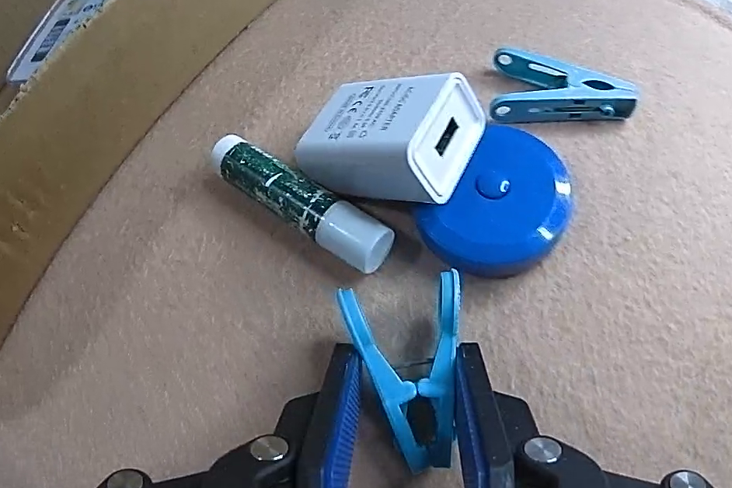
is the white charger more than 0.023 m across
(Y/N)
Y
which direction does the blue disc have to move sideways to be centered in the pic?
left
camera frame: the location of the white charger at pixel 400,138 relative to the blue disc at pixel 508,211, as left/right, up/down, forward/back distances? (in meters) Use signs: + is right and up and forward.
(-0.031, 0.018, -0.015)
